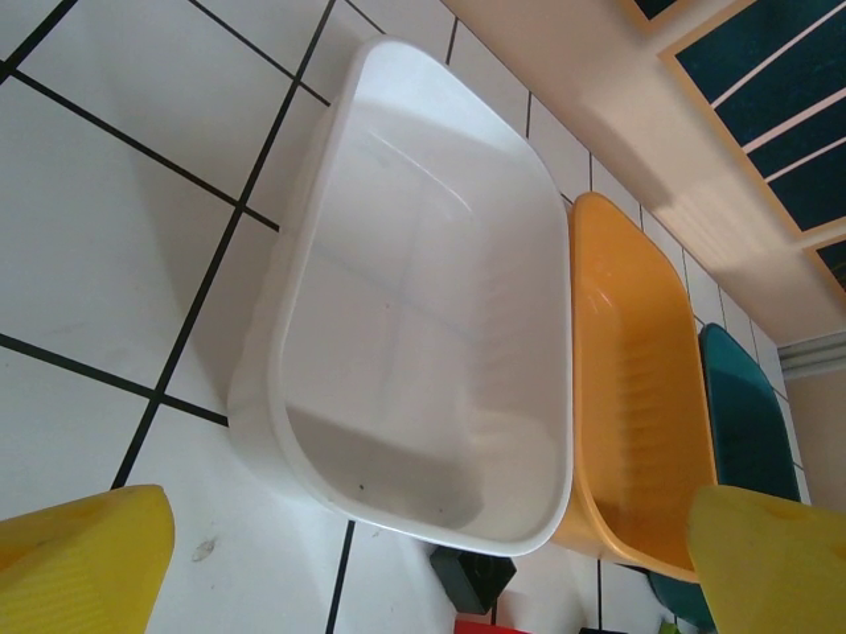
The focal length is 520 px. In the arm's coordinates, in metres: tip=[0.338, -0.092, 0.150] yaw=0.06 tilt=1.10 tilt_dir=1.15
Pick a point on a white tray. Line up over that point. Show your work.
White tray: pixel (397, 285)
Going straight down, the gripper lands at: (166, 539)
Error right in the image ≈ 0.097 m
Error up in the image ≈ 0.138 m
Image right, in the arm's axes = (cos(yaw), sin(yaw)) = (cos(0.06), sin(0.06)) = (0.998, 0.060)
Image up, in the arm's axes = (-sin(yaw), cos(yaw)) = (-0.060, 0.998)
Move = error right · image right + error up · image up = 0.097 · (0.998, 0.060) + 0.138 · (-0.060, 0.998) = (0.089, 0.144) m
Target = tip + move = (0.338, -0.092) + (0.089, 0.144) = (0.427, 0.052) m
Length of the move = √(0.089² + 0.144²) = 0.169 m
Lined up to begin with (within 0.02 m)? 0.169 ≥ 0.02, so no
